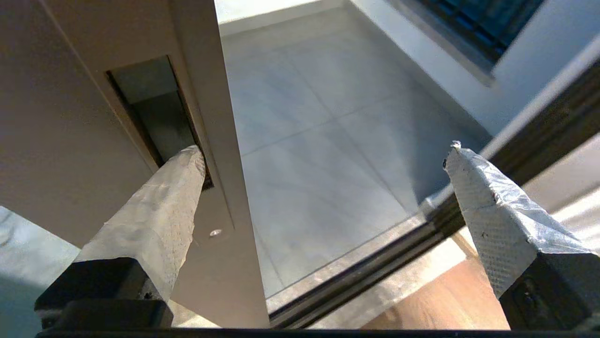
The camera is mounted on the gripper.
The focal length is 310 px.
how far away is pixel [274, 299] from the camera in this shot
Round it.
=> ~42 in
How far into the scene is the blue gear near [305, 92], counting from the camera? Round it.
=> not in view
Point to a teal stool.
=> not in the image
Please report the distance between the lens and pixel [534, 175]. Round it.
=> ~31 in
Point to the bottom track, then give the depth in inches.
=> [356, 277], 42 in
